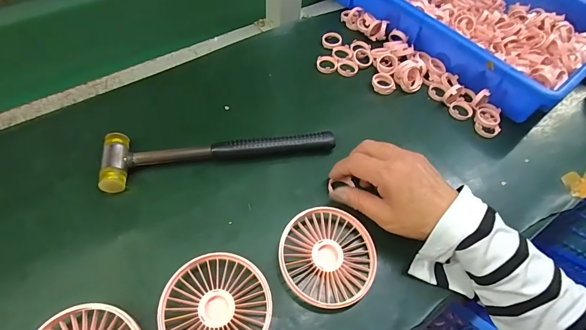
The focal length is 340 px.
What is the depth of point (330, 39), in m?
0.486
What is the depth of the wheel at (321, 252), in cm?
31.5
